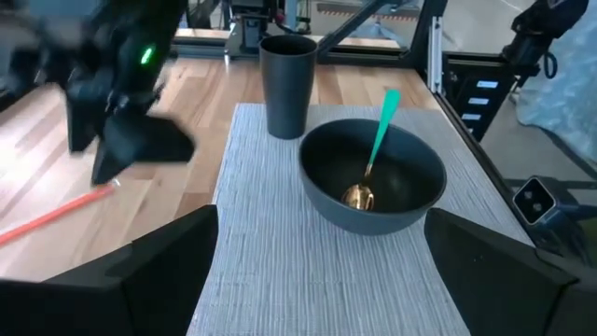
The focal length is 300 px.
Input: If I'm looking through this camera, how far away is the point at (328, 95)? Round it. Tell me briefly.
Output: Estimated at 0.57 meters.
Input: Find the distance between the point at (324, 213) and the camera. Round it. Tell me briefly.
Output: 0.30 meters or so.
Input: Can you tell how far the point at (554, 31) is from the camera? Round it. Tell me briefly.
Output: Estimated at 0.65 meters.
Input: Tell me if the point at (160, 298) is nearer to the camera than 0.1 meters. (yes/no)
Output: Yes
